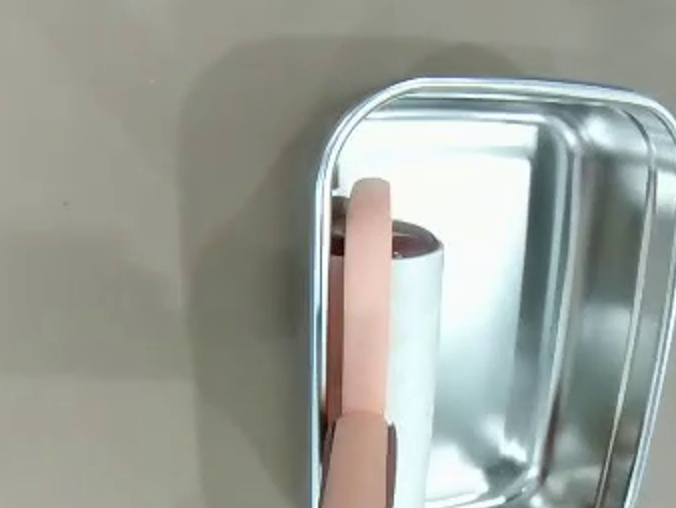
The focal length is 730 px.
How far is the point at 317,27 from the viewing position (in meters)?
0.228

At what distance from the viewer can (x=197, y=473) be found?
0.252m

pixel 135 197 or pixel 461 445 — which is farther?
pixel 461 445

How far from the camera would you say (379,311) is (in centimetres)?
19.1

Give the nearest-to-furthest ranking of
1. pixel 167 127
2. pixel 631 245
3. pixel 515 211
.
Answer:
1. pixel 167 127
2. pixel 631 245
3. pixel 515 211

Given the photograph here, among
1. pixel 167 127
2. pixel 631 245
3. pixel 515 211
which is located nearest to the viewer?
pixel 167 127

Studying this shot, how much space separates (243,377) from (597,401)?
0.136 metres

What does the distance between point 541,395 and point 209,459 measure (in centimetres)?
13.7

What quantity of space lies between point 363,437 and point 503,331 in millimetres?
117

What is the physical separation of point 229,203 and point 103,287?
0.161ft

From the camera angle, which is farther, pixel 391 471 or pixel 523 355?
pixel 523 355

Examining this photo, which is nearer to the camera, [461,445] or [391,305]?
[391,305]

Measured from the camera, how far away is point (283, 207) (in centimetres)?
23.9

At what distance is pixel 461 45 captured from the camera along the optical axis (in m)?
0.245

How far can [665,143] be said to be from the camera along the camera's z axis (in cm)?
21.8

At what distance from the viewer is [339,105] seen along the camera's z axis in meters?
0.237

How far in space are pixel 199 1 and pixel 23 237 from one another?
9.2 centimetres

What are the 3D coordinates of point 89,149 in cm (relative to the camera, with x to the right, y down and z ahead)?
(-7.6, -3.4, 21.5)

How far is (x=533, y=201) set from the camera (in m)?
0.268

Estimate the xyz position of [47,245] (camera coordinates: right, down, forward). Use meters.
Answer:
(-0.091, -0.005, 0.217)

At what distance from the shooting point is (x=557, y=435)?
288 millimetres

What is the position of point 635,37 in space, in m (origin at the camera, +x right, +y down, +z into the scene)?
(0.117, -0.089, 0.265)

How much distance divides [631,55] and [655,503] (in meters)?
0.222
